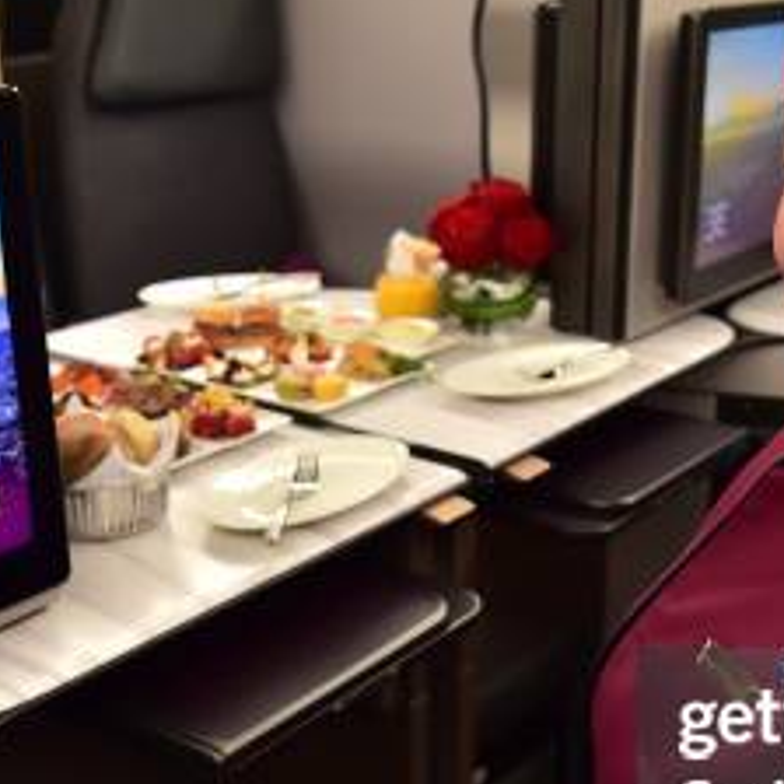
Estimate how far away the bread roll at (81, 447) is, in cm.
150.3
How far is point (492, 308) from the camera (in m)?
2.26
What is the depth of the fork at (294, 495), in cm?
164.3
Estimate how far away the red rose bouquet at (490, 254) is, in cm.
224.1
